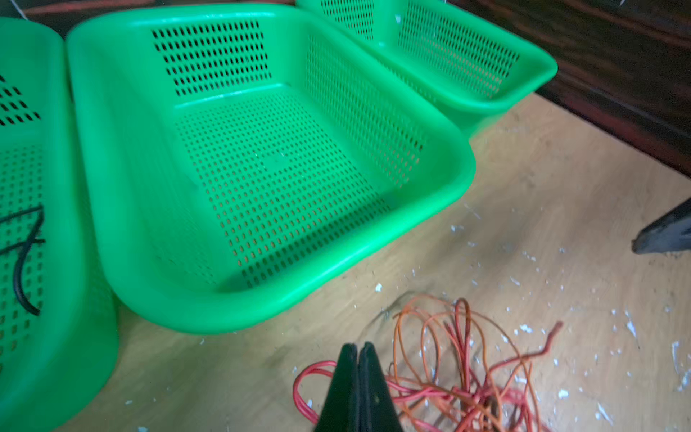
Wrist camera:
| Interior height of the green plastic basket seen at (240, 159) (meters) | 0.09 m |
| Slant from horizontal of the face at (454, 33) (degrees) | 78° |
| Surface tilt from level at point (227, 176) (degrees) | 0° |
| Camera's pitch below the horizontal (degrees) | 53° |
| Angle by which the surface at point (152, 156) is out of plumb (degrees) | 13° |
